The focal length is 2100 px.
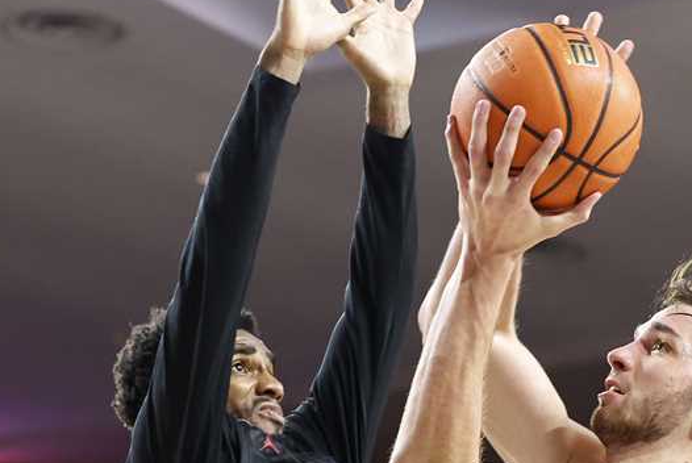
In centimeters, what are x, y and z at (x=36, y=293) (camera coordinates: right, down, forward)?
(-186, 38, 1285)

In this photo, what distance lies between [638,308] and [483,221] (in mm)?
9867

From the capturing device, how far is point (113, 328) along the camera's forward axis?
1345 centimetres

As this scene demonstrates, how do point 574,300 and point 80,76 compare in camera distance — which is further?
point 574,300

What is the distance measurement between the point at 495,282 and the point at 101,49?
22.8ft

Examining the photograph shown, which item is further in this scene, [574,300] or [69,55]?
[574,300]

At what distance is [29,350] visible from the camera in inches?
559

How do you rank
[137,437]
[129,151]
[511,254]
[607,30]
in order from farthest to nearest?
[129,151]
[607,30]
[137,437]
[511,254]

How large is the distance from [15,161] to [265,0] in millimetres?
2149

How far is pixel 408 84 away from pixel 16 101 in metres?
6.73

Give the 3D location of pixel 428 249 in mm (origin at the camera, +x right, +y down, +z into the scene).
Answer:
(454, 98, 11626)

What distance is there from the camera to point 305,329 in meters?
13.1

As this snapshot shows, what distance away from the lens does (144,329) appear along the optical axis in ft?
12.4

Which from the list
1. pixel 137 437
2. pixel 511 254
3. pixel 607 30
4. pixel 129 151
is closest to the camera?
pixel 511 254

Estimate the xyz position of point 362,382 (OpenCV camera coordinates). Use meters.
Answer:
(0.03, 0.27, 3.70)

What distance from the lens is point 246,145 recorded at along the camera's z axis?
3.17m

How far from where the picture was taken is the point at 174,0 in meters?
8.88

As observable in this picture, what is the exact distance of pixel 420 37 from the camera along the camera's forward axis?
29.7 feet

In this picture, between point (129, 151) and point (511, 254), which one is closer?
point (511, 254)

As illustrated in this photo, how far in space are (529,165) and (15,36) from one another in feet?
22.4

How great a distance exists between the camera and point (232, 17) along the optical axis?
906 cm

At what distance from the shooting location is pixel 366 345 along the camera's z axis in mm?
3699

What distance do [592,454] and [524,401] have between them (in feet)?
0.46
